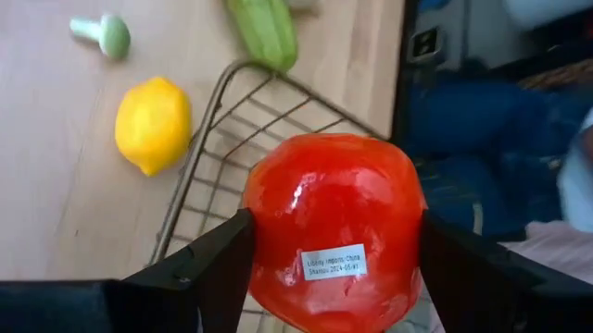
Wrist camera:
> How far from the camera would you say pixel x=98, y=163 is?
Seen from the camera, pixel x=98, y=163 lies at a depth of 220 millimetres.
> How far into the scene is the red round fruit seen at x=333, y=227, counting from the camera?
In camera coordinates, the red round fruit seen at x=333, y=227 has a depth of 98 millimetres.
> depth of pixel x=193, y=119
The estimated depth of pixel x=193, y=119 from the camera is 263 millimetres.
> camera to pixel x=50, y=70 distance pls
From where the picture was taken, pixel x=50, y=70 is about 205 millimetres away.
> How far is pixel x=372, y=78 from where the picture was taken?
Pixel x=372, y=78 lies at roughly 407 millimetres from the camera.
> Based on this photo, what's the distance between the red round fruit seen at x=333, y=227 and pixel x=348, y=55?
The vector from the red round fruit seen at x=333, y=227 to pixel x=348, y=55 has a length of 331 millimetres.
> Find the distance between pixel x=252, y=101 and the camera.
The depth of pixel x=252, y=101 is 296 millimetres.
